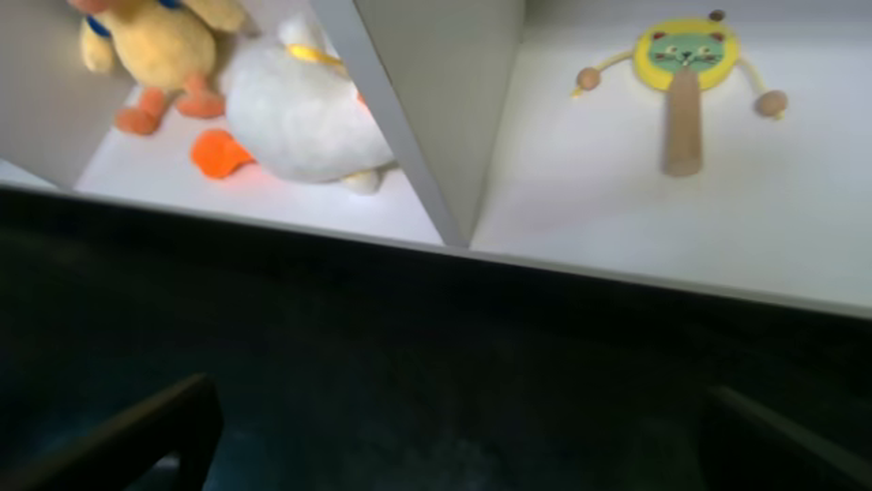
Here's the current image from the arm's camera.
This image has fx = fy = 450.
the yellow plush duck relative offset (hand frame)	Left by 7.7 inches, up by 2.4 inches, forward by 10.3 inches.
